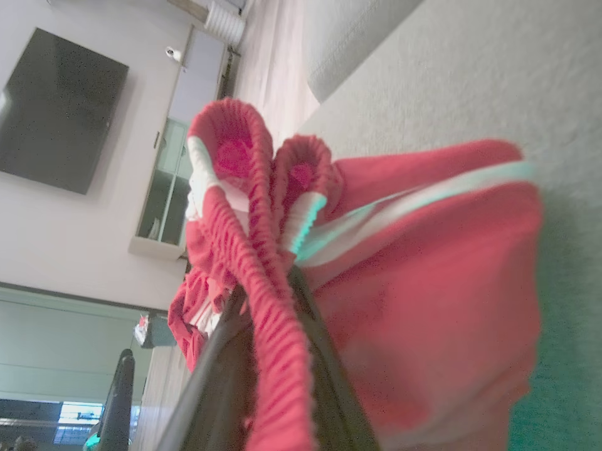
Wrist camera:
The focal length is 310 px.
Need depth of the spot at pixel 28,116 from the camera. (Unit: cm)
The spot at pixel 28,116 sits about 204.2 cm away.
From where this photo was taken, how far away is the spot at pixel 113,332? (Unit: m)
Somewhere near 2.417 m.
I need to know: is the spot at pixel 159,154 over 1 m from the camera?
yes
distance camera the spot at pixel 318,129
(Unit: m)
0.336 m or so.
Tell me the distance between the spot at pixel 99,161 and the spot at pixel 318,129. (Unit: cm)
That's roughly 252.3 cm.
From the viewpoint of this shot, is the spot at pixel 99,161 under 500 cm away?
yes
